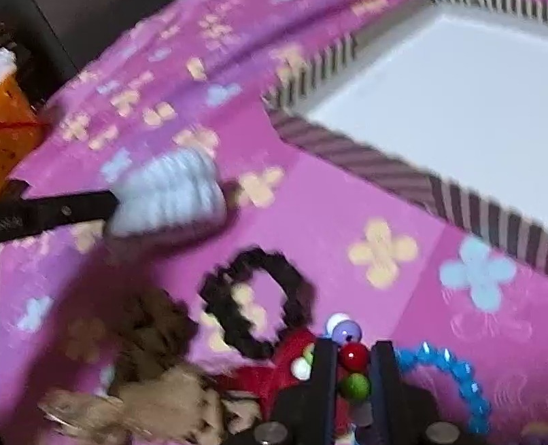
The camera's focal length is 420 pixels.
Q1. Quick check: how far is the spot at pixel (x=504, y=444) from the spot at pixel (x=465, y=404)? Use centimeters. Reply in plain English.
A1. Roughly 2.5 centimetres in a straight line.

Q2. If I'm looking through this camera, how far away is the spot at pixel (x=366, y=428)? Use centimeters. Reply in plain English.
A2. That's 11.7 centimetres.

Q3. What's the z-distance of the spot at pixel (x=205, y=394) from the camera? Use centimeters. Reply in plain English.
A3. I'd estimate 16.2 centimetres.

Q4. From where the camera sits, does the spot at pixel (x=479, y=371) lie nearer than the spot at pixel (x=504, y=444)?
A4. no

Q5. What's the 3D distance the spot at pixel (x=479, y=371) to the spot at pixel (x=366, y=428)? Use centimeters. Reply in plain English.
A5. Best guess: 7.5 centimetres.

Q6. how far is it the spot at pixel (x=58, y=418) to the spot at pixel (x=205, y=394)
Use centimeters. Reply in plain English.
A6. Just about 10.5 centimetres.

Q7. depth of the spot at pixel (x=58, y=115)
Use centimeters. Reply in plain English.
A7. Roughly 60.9 centimetres.

